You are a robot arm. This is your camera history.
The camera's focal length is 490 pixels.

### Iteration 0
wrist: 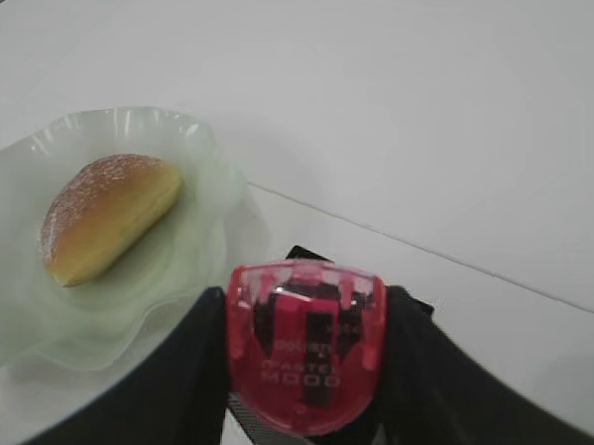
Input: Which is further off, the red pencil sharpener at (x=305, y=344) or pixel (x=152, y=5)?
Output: pixel (x=152, y=5)
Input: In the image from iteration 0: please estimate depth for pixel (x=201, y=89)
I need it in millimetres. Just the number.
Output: 496
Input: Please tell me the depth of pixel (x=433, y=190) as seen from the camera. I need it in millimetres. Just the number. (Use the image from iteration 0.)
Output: 385

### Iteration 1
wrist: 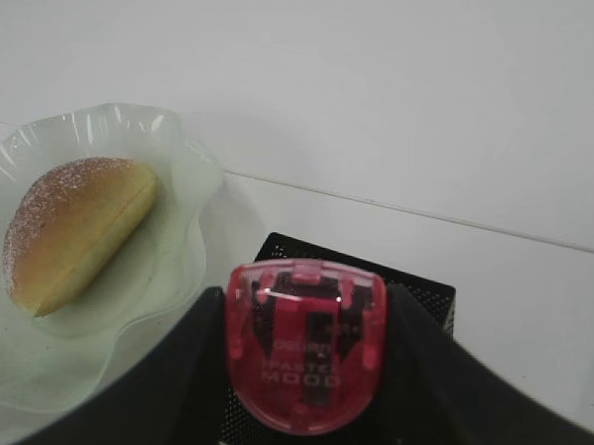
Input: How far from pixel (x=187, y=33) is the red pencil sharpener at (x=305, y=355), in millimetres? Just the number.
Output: 453
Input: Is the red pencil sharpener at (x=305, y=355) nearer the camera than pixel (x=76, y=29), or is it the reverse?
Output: red pencil sharpener at (x=305, y=355)
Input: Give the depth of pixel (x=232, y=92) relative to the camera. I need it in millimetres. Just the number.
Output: 419

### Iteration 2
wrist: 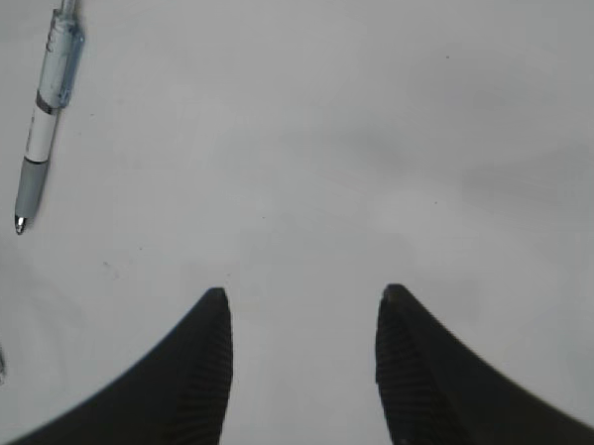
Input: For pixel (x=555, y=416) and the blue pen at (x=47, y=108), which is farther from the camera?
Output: blue pen at (x=47, y=108)
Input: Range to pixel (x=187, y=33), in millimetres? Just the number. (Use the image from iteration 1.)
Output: 488

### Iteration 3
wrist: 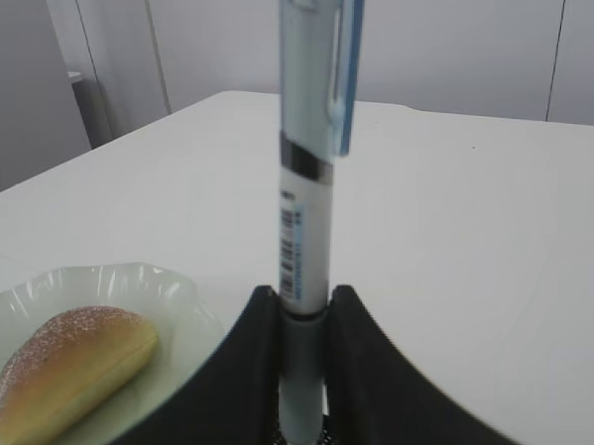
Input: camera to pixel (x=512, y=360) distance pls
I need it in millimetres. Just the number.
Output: 353
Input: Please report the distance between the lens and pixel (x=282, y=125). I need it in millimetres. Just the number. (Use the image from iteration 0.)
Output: 451

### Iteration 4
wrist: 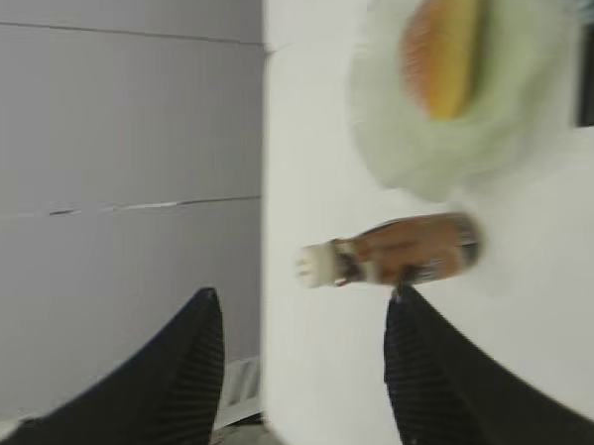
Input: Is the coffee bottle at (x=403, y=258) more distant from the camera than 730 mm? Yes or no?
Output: no

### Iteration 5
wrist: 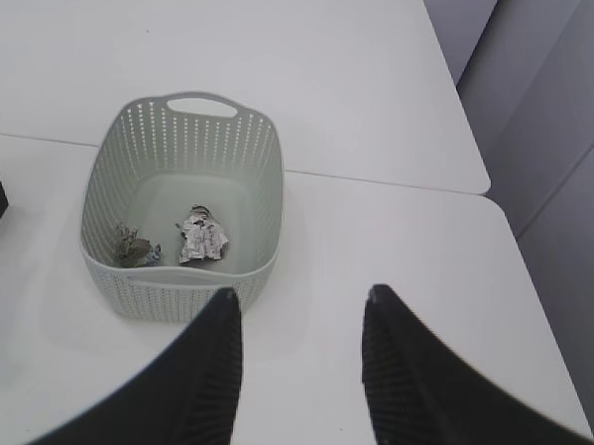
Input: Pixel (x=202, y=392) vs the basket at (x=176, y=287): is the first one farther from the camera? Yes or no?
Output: no
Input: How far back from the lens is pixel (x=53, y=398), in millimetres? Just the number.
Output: 374
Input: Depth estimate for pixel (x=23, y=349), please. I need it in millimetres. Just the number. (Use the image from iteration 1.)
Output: 315
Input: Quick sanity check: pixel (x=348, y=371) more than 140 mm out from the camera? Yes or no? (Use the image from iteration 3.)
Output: no
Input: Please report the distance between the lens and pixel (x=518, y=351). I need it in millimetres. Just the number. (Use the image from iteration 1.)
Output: 247
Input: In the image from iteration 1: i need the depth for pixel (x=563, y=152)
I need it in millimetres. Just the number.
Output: 307
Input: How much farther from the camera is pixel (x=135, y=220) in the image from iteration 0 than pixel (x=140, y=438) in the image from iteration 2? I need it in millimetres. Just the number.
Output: 289
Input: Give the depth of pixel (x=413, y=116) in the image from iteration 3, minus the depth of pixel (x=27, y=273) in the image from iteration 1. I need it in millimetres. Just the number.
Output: 548
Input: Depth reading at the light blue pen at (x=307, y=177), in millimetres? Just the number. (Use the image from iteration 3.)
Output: 94
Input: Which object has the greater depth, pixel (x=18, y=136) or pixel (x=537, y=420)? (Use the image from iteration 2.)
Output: pixel (x=18, y=136)
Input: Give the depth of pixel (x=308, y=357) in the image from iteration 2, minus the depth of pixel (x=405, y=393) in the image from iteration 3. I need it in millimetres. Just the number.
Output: 214
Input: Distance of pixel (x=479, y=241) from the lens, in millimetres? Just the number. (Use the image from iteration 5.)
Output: 557
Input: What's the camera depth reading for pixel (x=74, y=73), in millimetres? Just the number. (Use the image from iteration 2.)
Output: 257
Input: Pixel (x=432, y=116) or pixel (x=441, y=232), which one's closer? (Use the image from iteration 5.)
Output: pixel (x=441, y=232)
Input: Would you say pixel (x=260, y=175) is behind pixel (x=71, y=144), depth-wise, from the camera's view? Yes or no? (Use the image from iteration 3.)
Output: no
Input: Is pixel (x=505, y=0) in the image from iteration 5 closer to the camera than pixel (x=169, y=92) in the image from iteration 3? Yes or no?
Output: yes
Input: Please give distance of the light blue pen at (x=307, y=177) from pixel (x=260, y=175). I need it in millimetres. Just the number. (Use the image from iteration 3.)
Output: 588
